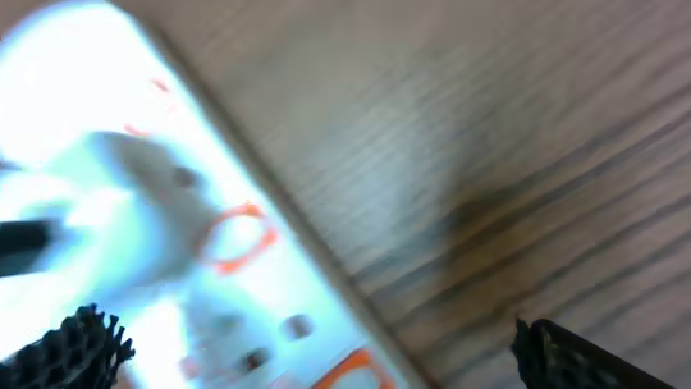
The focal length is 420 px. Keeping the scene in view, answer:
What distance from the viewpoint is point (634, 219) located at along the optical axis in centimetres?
12.1

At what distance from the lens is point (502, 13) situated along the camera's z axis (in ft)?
0.422

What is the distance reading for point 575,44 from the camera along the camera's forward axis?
124 millimetres

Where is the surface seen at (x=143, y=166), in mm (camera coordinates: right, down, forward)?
(-54, -7, 108)

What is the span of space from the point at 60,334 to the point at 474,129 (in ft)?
0.385

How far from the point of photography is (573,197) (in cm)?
12.4

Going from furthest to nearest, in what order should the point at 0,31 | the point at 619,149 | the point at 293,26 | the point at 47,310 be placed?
the point at 0,31 > the point at 293,26 > the point at 619,149 > the point at 47,310

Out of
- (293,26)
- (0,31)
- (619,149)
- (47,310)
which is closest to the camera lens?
(47,310)

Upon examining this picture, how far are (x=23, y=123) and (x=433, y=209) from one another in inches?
5.55

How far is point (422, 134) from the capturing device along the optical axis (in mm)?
133

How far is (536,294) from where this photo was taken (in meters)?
0.125

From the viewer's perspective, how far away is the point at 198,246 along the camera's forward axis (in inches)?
4.74

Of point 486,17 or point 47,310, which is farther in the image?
point 486,17

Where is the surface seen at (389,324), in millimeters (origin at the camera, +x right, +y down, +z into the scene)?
(14, 41, 134)

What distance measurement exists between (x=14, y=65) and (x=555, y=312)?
0.193 metres

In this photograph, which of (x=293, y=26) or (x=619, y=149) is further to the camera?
(x=293, y=26)

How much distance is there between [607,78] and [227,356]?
0.447ft

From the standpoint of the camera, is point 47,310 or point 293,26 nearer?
point 47,310

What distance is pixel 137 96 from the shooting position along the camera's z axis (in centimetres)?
13.0

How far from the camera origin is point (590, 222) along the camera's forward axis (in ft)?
0.403

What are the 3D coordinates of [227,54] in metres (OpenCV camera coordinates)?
(-0.043, -0.051, 0.147)

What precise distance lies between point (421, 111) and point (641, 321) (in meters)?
0.086

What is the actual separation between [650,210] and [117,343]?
0.143 meters
